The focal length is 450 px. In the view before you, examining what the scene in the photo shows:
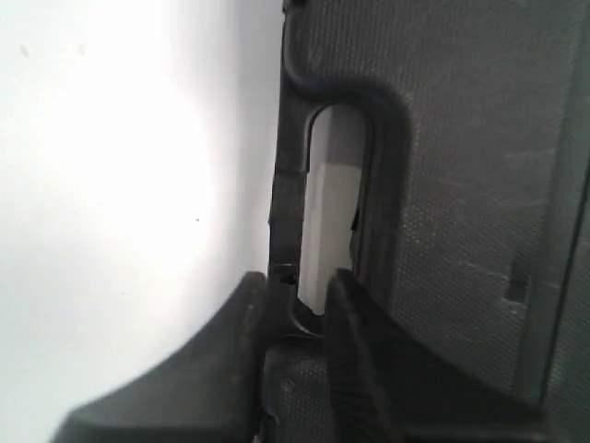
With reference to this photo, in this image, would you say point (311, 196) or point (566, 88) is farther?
point (311, 196)

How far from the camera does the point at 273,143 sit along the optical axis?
8.86 inches

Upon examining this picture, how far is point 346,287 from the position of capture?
10.5cm

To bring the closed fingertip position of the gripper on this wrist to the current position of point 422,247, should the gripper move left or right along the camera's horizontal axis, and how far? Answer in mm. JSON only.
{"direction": "right", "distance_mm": 48}

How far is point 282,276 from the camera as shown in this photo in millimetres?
196

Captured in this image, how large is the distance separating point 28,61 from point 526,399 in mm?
270

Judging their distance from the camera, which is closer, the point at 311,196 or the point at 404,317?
the point at 404,317

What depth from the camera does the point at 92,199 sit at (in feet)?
0.768

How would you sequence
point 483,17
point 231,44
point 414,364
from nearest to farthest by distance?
point 414,364 → point 483,17 → point 231,44

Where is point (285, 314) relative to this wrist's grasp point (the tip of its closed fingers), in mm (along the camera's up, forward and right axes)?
(-16, 73, -5)

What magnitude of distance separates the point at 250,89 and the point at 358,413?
6.80 inches

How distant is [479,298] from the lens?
17.7 cm

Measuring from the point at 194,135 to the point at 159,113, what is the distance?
0.020m

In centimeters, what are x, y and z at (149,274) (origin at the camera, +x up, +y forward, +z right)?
(-3.9, 24.2, -7.6)

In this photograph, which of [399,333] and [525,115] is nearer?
[399,333]

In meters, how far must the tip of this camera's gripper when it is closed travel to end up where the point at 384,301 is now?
0.069

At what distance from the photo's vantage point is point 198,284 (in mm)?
242

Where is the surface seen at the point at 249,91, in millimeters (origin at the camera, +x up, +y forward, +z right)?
(53, 220, -21)

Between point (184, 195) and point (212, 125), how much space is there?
0.127ft

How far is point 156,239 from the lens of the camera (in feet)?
0.780

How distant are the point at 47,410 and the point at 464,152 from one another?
0.853ft

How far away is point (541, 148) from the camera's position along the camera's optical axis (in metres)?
0.166

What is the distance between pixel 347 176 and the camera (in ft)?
0.740

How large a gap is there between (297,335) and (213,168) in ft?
0.302

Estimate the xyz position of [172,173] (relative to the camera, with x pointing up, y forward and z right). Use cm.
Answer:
(1.4, 23.0, -6.1)

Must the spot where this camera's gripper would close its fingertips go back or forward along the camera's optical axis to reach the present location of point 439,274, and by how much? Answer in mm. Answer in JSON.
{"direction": "forward", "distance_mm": 55}

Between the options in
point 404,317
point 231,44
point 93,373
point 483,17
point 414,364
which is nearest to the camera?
point 414,364
